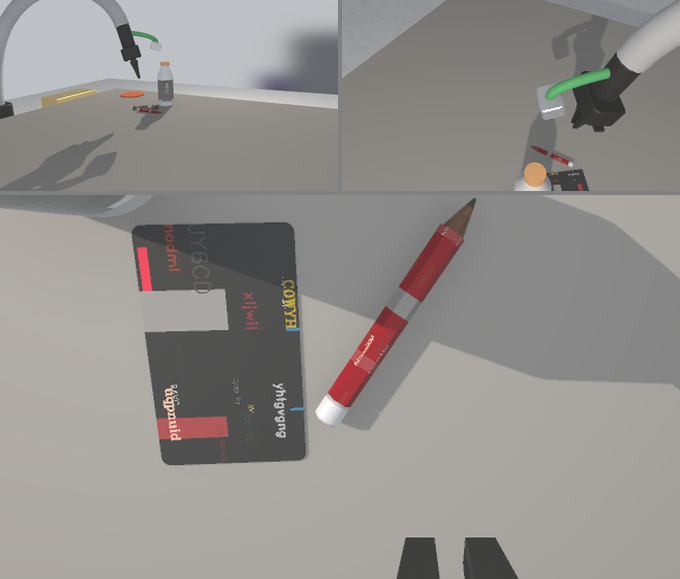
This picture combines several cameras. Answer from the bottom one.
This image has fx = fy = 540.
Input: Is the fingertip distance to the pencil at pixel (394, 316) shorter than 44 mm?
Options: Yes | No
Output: No
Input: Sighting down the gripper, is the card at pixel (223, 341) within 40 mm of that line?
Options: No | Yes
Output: No
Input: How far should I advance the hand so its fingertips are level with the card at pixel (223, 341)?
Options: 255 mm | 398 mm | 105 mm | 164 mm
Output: 105 mm
